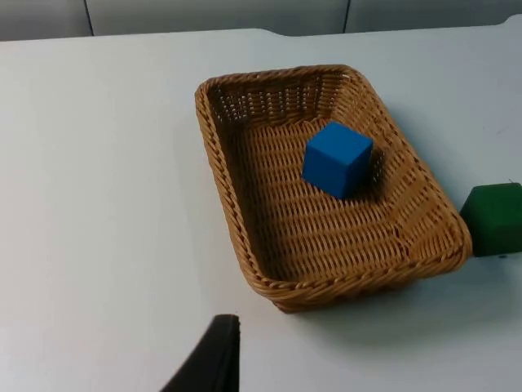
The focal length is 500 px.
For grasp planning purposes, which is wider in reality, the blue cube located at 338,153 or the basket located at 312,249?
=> the basket
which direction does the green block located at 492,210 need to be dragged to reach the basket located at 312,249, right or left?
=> left
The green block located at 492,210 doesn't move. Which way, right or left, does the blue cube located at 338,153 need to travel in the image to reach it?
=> right
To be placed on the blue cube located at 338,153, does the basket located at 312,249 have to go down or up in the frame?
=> up
